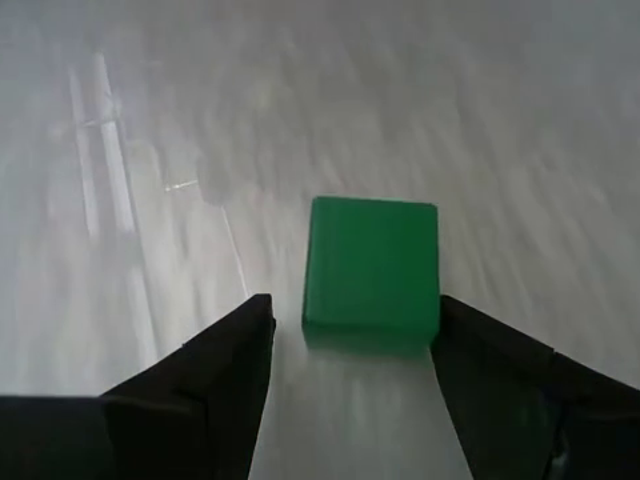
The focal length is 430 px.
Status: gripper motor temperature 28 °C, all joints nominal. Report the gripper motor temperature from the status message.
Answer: The gripper motor temperature is 28 °C.
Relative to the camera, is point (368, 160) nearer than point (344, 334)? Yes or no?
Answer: no
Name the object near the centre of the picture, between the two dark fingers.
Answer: It is a green cube.
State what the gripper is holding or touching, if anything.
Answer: Possibly the green cube, between its fingers.
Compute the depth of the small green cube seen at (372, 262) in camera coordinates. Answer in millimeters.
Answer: 97 mm
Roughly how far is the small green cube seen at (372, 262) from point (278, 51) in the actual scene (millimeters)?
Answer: 106 mm
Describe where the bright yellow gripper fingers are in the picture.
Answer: The gripper fingers are black, not yellow, and they are at the lower left and lower right.
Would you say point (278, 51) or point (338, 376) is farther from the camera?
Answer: point (278, 51)
